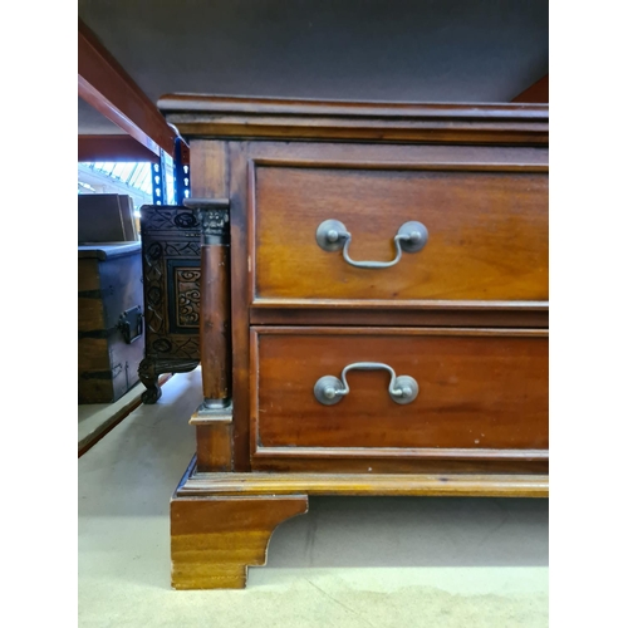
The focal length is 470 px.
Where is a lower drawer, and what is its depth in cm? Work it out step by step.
Position in the image: (384, 405)
Endpoints: (251, 392), (545, 395)
Apparent size = sqrt((545 - 251)**2 + (395 - 392)**2) = 294 px
True size ~ 32.9 cm
Depth = focal length * true size / apparent size = 470 * 32.9 / 294 = 52.6 cm
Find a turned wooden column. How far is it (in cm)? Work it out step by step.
Position in the image: (215, 302)
Endpoints: (212, 199), (217, 410)
Apparent size = sqrt((217 - 212)**2 + (410 - 199)**2) = 211 px
True size ~ 23.0 cm
Depth = focal length * true size / apparent size = 470 * 23.0 / 211 = 51.2 cm
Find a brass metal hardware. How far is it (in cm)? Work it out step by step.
Position in the image: (343, 238)
Endpoints: (317, 240), (426, 243)
Apparent size = sqrt((426 - 317)**2 + (243 - 240)**2) = 109 px
True size ~ 11.6 cm
Depth = focal length * true size / apparent size = 470 * 11.6 / 109 = 50.0 cm
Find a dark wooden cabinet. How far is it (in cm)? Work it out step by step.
Position in the image: (361, 310)
Endpoints: (240, 585), (428, 107)
Apparent size = sqrt((428 - 240)**2 + (585 - 107)**2) = 514 px
True size ~ 56.0 cm
Depth = focal length * true size / apparent size = 470 * 56.0 / 514 = 51.2 cm
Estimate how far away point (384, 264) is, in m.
0.491
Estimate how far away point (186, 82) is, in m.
1.084
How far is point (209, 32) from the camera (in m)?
0.924
